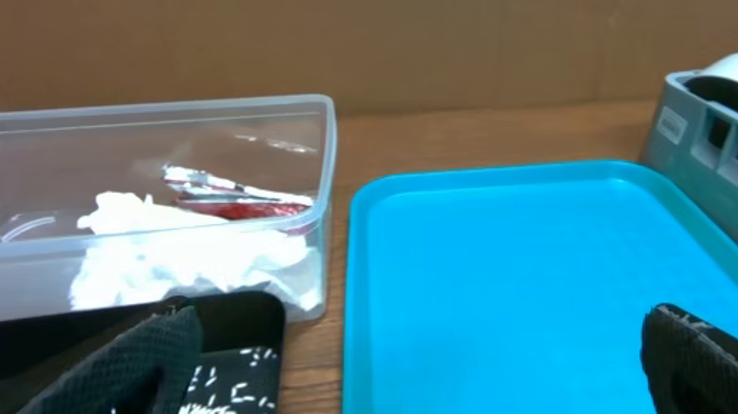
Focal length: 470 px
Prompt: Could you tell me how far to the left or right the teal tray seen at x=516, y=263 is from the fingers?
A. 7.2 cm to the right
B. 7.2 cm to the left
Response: A

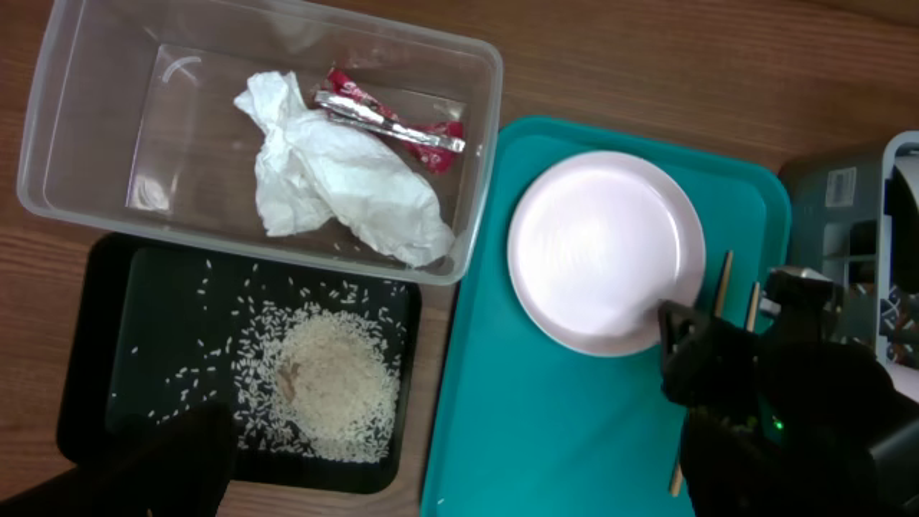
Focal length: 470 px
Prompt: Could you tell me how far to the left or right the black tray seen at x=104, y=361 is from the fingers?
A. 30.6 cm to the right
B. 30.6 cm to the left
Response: B

